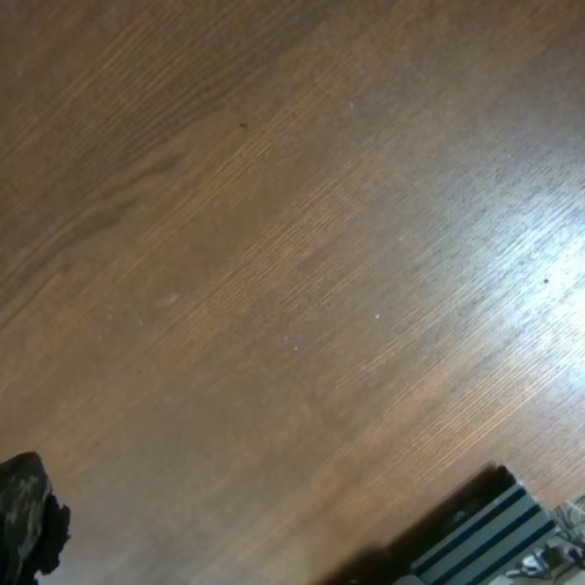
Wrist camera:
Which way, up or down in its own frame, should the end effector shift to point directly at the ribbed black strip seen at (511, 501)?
Down

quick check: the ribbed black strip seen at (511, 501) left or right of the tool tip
right

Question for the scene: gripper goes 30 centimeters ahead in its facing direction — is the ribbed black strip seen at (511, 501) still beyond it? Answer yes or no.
No

